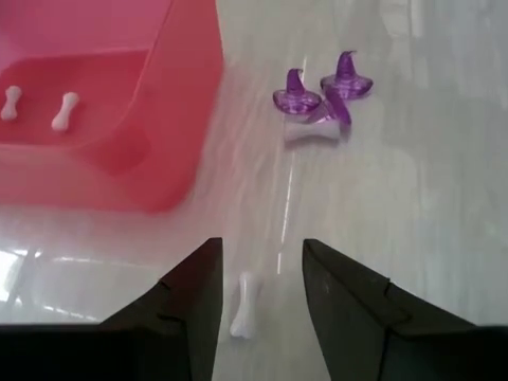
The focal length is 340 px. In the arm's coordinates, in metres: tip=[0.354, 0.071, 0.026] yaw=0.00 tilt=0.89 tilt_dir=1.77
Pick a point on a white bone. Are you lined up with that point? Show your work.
White bone: at (243, 305)
Going straight down, the gripper lands at: (276, 279)
Error right in the picture ~ -0.014 m
Error up in the picture ~ -0.009 m
Picture right, in the arm's axes = (cos(yaw), sin(yaw)) = (cos(0.00), sin(0.00)) = (1.000, 0.000)
Picture up, in the arm's axes = (-sin(yaw), cos(yaw)) = (0.000, 1.000)
Move = error right * picture right + error up * picture up = -0.014 * (1.000, 0.000) + (-0.009) * (0.000, 1.000) = (-0.014, -0.009) m
Goal = tip + move = (0.354, 0.071) + (-0.014, -0.009) = (0.340, 0.062) m
Length of the move = sqrt((-0.014)**2 + (-0.009)**2) = 0.017 m
Lined up (within 0.02 m)? 0.017 < 0.02, so yes
